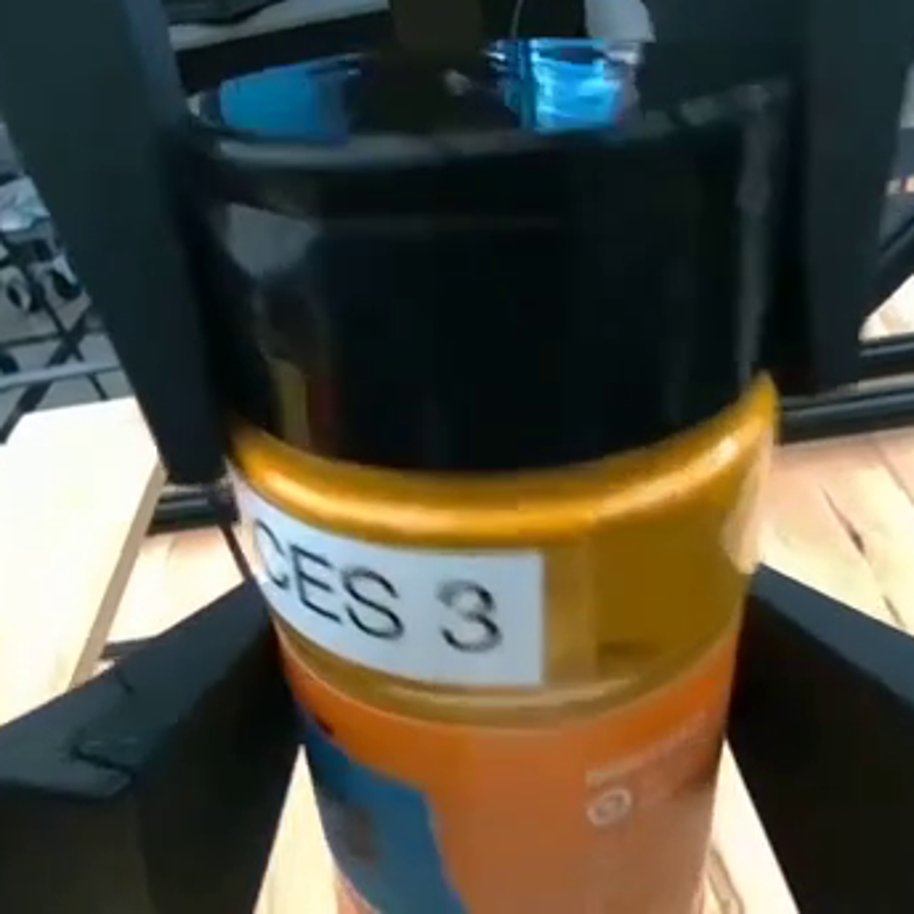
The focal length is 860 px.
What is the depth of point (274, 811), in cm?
8.6
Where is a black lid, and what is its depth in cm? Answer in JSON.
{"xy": [490, 211], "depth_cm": 4.8}
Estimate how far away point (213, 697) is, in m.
0.07
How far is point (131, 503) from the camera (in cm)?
34.7
